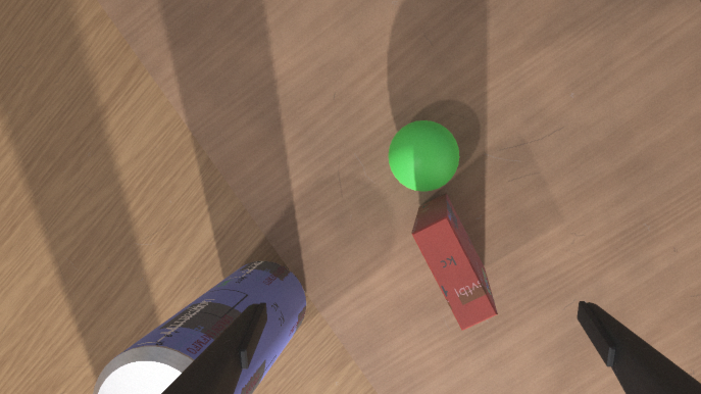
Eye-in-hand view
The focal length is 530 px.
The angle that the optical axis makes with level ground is 77°.
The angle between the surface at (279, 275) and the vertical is 0°.
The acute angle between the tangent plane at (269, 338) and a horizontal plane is 90°.
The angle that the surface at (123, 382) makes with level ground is 0°.
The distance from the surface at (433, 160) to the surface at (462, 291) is 7 cm.
